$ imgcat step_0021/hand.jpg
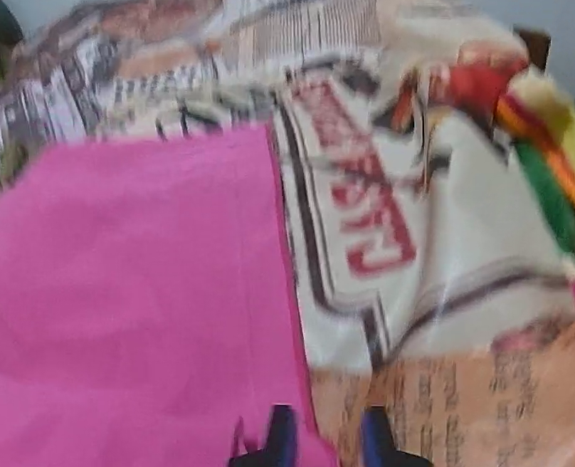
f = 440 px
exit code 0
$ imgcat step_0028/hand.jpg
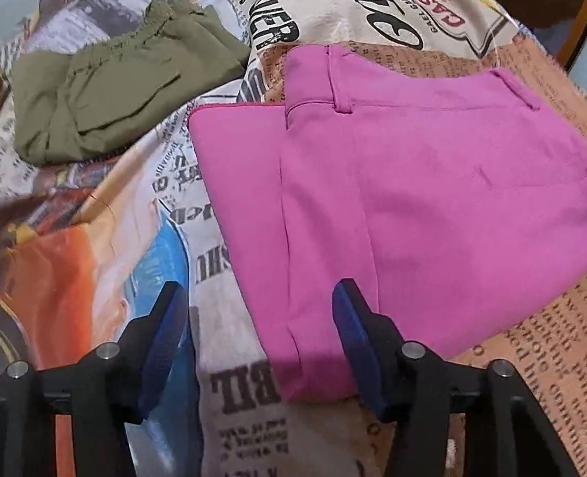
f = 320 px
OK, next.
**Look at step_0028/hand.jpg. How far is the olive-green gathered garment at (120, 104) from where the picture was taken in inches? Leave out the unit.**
10.3

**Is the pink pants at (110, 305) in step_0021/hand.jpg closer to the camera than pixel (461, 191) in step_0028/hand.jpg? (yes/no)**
No

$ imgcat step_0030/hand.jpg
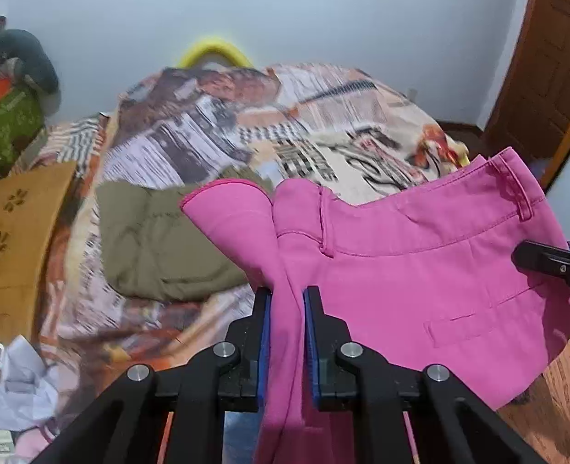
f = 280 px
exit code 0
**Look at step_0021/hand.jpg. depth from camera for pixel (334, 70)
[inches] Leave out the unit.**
16.3

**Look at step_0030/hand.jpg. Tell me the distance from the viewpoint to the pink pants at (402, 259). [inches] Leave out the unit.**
5.9

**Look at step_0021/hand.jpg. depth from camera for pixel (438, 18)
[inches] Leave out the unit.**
15.6

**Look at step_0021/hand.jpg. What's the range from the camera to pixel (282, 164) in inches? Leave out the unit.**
10.9

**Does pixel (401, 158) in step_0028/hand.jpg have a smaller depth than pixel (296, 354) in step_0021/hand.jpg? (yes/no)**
Yes

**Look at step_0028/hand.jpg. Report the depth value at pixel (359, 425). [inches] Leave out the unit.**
3.8

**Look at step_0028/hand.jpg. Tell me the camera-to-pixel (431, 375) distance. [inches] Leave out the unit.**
2.8

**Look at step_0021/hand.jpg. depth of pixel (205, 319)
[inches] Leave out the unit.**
8.3

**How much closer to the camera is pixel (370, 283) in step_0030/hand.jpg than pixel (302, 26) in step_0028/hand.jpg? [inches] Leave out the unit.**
4.0

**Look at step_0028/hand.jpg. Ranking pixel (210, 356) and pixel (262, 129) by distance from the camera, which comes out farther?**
pixel (262, 129)

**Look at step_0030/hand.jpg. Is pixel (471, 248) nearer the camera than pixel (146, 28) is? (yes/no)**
Yes

